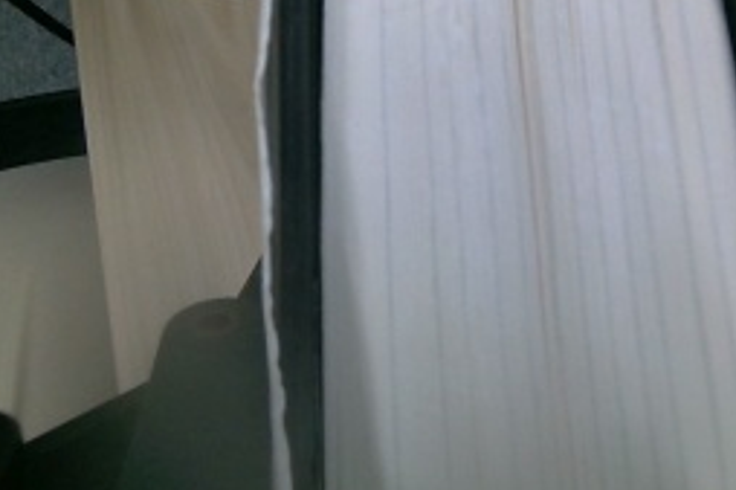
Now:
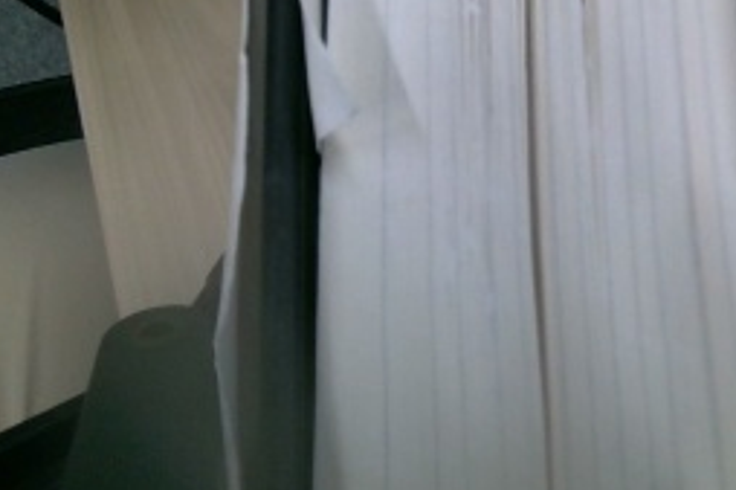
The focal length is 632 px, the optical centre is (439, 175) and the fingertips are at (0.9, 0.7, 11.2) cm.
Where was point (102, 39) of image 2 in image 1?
[111, 49]
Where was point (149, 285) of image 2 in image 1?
[143, 308]
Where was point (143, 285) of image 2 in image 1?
[138, 308]
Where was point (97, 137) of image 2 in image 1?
[99, 150]
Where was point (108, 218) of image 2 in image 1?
[106, 243]
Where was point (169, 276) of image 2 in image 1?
[164, 300]
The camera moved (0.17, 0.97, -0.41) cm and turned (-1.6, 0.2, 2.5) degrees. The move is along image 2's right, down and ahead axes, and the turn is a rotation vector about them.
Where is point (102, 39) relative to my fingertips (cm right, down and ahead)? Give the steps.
Same point in image 1: (111, 49)
Lens distortion: small
With the camera's turn undone = (111, 49) rotated by (1.6, -0.2, -2.5) degrees = (101, 45)
Shift in y = 45 - 39 = 6 px, too small to triangulate
Depth by eye ~ 29.1 cm
Right of the camera = (x - centre x) * depth / focal length = (102 - 439) * 29.1 / 632 = -15.5 cm
Down from the camera = (y - centre y) * depth / focal length = (39 - 175) * 29.1 / 632 = -6.3 cm
From the fingertips = (right, down, depth) - fingertips = (-15.5, -6.3, 29.1) - (0.9, 0.7, 11.2) = (-16.4, -7.0, 17.9) cm
Would closing now pinch that exact spot? no
